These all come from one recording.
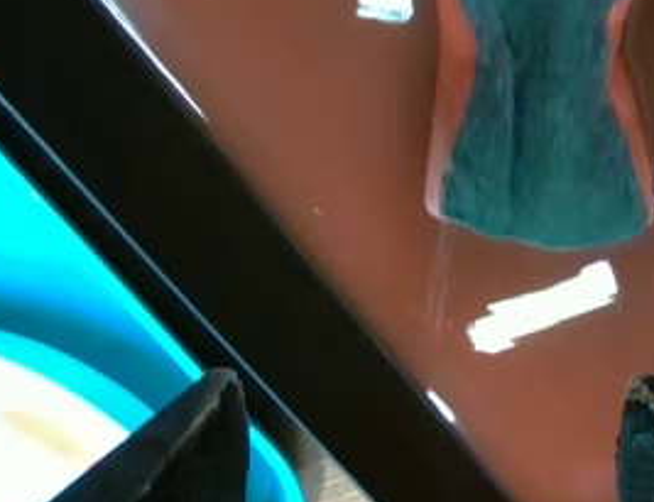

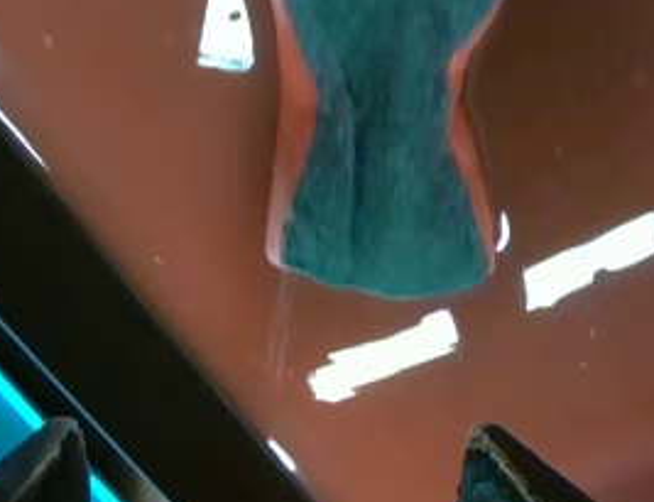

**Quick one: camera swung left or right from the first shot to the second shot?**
right

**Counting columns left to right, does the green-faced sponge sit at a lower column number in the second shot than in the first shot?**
yes

